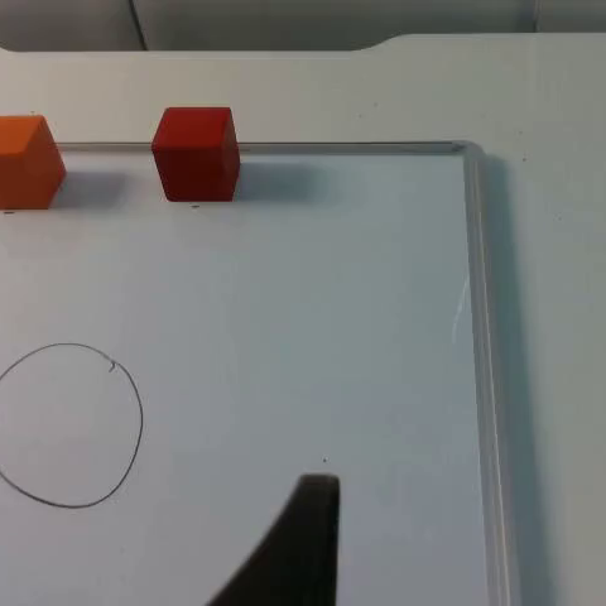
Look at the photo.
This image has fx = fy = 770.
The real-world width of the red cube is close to 6.4 centimeters.
